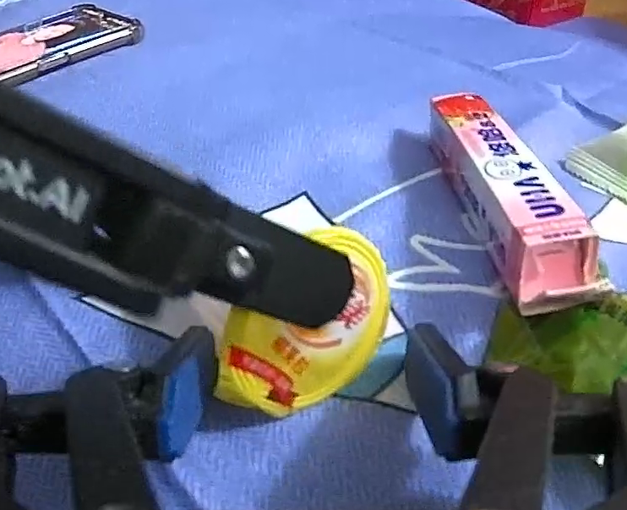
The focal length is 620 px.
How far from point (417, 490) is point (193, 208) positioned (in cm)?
8.9

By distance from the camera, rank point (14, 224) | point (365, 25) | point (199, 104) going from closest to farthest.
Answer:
1. point (14, 224)
2. point (199, 104)
3. point (365, 25)

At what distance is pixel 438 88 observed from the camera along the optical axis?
301 millimetres

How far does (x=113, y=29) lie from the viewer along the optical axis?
1.135 feet

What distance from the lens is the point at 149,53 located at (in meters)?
0.331

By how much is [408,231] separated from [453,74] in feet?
0.480

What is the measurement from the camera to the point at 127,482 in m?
0.066

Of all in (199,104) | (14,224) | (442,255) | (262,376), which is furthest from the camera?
(199,104)

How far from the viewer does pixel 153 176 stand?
0.073 meters

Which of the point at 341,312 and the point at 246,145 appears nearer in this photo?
the point at 341,312

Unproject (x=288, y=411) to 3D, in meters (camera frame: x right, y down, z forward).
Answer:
(-0.006, 0.037, 0.146)

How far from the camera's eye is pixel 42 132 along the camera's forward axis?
6.4 centimetres

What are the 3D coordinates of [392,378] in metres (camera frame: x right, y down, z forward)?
(0.020, 0.032, 0.160)

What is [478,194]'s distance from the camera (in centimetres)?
19.6

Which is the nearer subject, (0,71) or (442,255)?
(442,255)

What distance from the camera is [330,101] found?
0.285m

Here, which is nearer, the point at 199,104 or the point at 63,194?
the point at 63,194

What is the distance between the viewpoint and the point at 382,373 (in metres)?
0.161

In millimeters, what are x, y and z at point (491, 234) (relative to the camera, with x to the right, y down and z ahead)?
(54, -6, 185)

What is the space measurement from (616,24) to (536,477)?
1.620 ft

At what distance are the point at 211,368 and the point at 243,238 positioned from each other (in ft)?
0.135

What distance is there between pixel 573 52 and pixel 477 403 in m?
0.347

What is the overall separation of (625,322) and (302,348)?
0.087m
